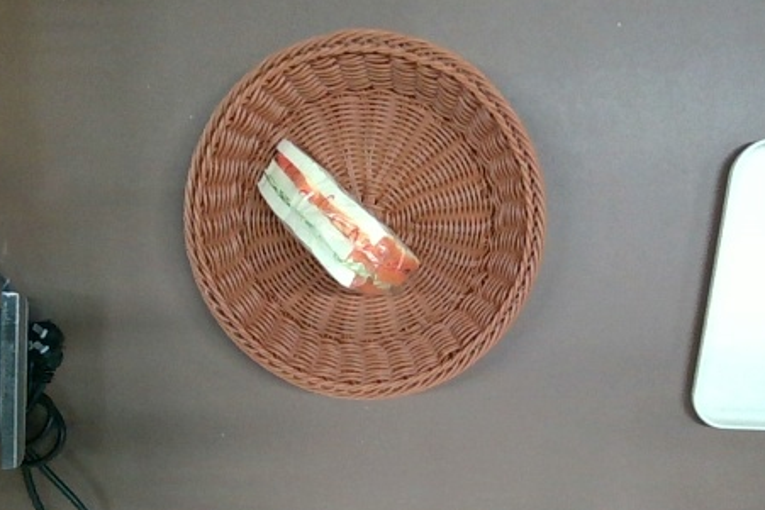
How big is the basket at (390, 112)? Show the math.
Physical size ≈ 29.3 cm
Edge pixels: (364, 31), (364, 397)
Size in the image = 397 - 31 = 366 px
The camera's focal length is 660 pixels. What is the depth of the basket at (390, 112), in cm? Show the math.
Depth = focal length × physical size / size in the image = 660 × 29.3 / 366 = 52.8 cm
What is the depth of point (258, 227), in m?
0.575
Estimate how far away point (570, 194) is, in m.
0.583
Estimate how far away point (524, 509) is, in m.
0.654
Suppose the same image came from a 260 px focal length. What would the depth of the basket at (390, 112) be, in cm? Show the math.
Depth = focal length × physical size / size in the image = 260 × 29.3 / 366 = 20.8 cm
